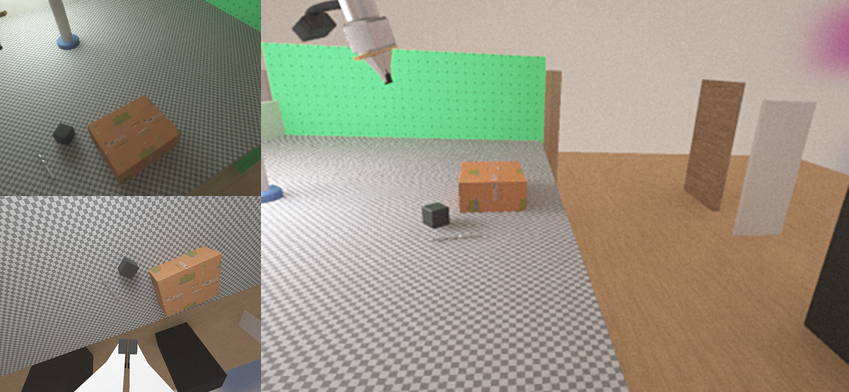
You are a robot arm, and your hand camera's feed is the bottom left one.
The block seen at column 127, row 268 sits 33.1 centimeters from the camera.
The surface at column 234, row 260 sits 43.9 centimeters from the camera.
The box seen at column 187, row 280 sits 35.3 centimeters from the camera.
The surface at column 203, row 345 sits 171.9 centimeters from the camera.
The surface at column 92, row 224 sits 29.5 centimeters from the camera.
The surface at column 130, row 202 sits 28.7 centimeters from the camera.
